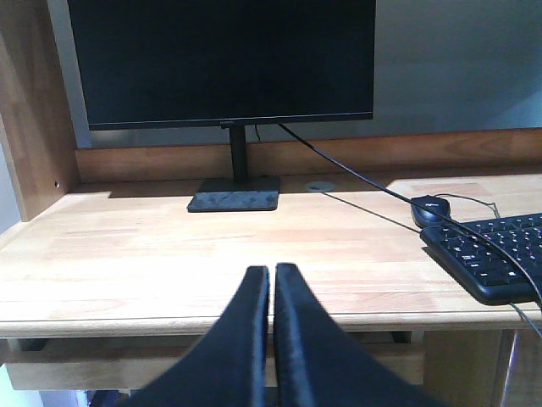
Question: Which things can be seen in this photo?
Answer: Monitor, keyboard, cables, wooden desk, gripper

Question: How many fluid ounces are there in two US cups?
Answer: Two US cups hold 16 US fluid ounces.

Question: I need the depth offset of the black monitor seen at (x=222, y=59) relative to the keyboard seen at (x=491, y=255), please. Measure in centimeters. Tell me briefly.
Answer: 21 centimetres farther.

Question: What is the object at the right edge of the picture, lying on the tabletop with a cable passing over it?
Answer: A black keyboard

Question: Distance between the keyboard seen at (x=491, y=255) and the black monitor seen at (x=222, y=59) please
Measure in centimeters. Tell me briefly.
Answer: approx 53 centimetres

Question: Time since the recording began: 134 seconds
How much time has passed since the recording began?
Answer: 134 seconds

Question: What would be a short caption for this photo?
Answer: Wooden desk with computer equipment

